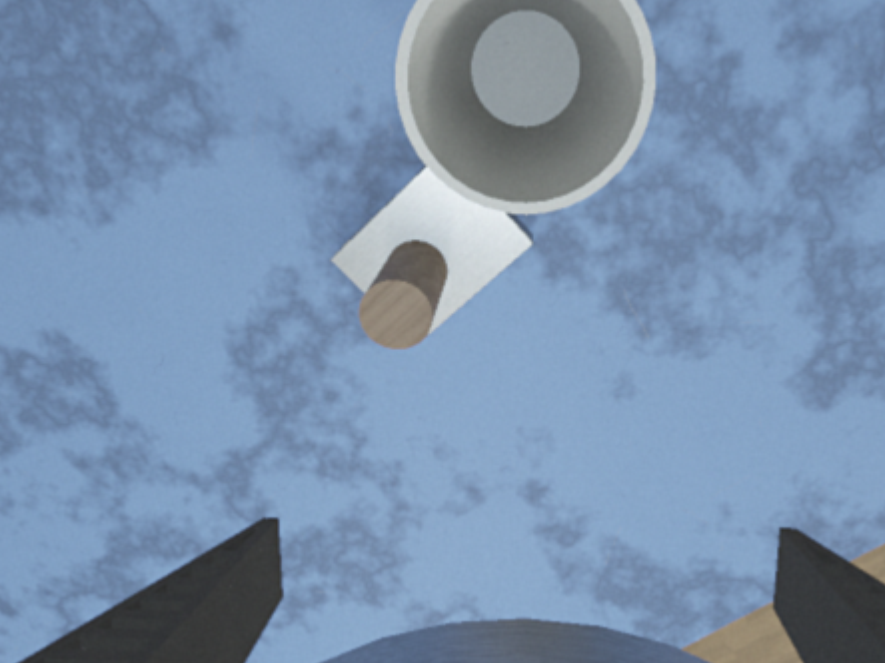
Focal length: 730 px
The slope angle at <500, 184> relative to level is 84°.
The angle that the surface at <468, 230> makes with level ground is 0°.
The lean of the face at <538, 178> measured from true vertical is 6°.
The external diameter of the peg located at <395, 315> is 2.5cm.
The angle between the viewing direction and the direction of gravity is 23°.
